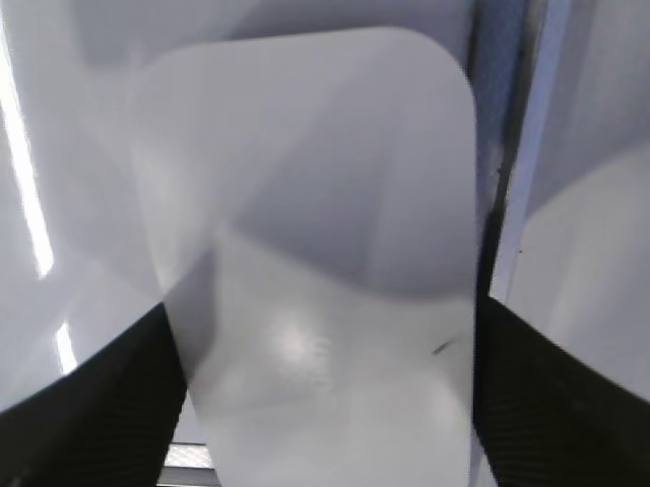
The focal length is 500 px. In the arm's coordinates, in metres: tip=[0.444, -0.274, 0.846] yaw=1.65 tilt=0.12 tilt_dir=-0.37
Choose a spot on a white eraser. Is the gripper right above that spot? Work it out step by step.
White eraser: pixel (325, 274)
Where the gripper would land: (322, 329)
Gap right in the picture ≈ 0.001 m
Gap up in the picture ≈ 0.022 m
Picture right, in the arm's axes = (cos(yaw), sin(yaw)) = (cos(1.65), sin(1.65)) = (-0.079, 0.997)
Picture up, in the arm's axes = (-sin(yaw), cos(yaw)) = (-0.997, -0.079)
Move = gap right × picture right + gap up × picture up = 0.001 × (-0.079, 0.997) + 0.022 × (-0.997, -0.079) = (-0.022, -0.001) m
Target = tip + move = (0.444, -0.274) + (-0.022, -0.001) = (0.422, -0.275) m
Distance to move = √((-0.022)² + (-0.001)²) = 0.022 m
Lined up (within 0.02 m)? 0.022 ≥ 0.02, so no
